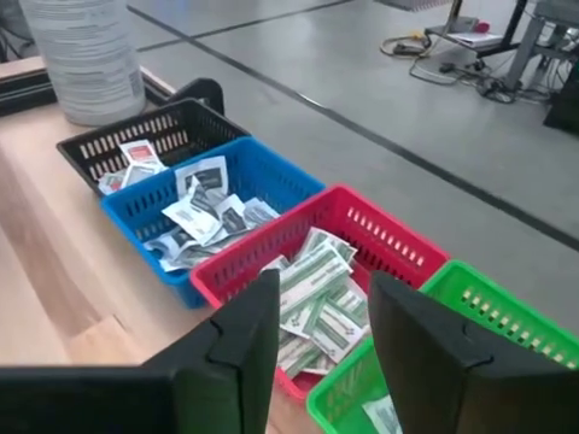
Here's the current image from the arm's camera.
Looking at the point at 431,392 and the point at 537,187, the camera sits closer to the point at 431,392.
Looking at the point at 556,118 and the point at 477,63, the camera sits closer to the point at 556,118.
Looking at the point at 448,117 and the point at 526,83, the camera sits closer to the point at 448,117.
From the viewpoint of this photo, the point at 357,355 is 0.22 m away.
